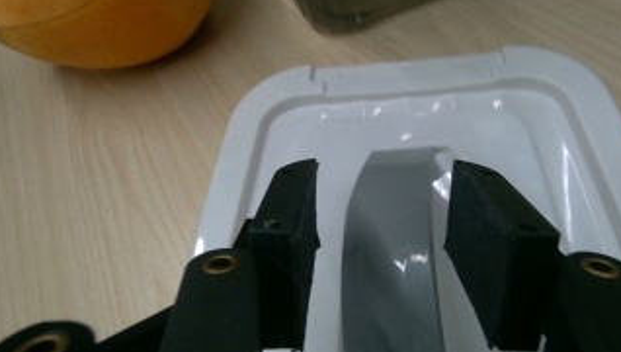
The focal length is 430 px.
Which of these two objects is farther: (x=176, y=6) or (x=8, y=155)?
(x=8, y=155)

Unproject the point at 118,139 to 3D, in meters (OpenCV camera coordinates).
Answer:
(-0.101, -0.019, 0.231)

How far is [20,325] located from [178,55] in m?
0.159

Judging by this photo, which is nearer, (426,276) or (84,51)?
(426,276)

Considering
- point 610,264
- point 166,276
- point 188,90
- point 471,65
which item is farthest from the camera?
point 188,90

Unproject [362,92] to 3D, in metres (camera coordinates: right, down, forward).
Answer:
(0.026, -0.041, 0.209)

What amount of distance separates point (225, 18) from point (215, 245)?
0.528ft

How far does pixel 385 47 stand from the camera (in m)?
0.226

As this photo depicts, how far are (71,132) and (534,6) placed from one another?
0.264m

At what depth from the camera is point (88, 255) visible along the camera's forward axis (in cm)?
19.3

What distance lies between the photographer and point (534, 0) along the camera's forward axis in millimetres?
223

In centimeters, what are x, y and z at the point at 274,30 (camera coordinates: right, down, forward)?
(-2.1, -8.8, 25.5)

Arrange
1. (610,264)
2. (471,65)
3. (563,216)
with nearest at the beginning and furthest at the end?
(610,264), (563,216), (471,65)

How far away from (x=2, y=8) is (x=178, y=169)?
0.352 ft

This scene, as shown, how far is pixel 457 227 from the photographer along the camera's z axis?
0.094 meters

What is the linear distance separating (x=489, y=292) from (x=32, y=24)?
0.226m

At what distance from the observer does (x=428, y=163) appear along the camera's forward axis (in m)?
0.126

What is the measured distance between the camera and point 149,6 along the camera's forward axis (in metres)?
0.210

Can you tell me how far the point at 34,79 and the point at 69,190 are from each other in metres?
0.108

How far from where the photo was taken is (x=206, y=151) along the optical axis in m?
0.213

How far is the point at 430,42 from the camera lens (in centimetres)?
22.1

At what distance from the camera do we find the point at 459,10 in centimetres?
23.1

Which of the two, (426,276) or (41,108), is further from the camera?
(41,108)
